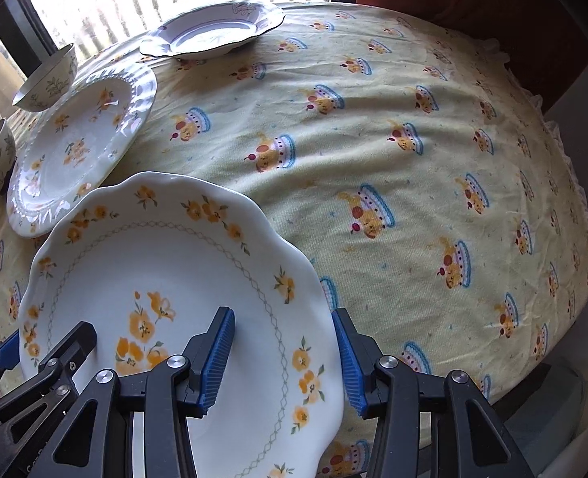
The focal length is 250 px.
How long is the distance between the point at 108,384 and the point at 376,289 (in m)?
0.15

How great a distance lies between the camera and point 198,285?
12.4 centimetres

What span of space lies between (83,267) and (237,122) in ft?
0.52

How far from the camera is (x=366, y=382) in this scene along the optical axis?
0.07m

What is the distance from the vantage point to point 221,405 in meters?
0.11

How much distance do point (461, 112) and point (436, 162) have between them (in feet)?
0.35

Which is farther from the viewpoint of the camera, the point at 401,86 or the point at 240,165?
the point at 401,86

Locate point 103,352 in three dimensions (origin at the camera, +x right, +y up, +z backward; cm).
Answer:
(-12.1, -7.1, -11.1)

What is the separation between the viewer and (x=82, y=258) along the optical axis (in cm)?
11.6

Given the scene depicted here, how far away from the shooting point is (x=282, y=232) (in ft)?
0.51

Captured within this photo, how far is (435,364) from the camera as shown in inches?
5.43

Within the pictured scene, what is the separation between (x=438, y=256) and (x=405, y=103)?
0.15 m

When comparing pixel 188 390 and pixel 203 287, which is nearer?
pixel 188 390

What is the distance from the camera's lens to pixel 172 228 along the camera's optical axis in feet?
0.40

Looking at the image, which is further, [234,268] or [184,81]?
[184,81]

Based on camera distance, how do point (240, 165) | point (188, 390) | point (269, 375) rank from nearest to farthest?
point (188, 390)
point (269, 375)
point (240, 165)

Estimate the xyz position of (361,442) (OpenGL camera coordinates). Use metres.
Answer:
(0.046, -0.131, -0.118)

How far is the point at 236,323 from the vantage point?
0.12 meters

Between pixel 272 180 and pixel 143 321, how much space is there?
0.403 feet

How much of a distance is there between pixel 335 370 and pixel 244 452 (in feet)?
0.24

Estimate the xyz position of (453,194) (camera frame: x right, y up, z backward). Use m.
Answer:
(0.135, 0.039, -0.177)

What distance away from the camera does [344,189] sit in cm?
16.9

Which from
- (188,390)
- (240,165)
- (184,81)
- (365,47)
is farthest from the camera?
(365,47)
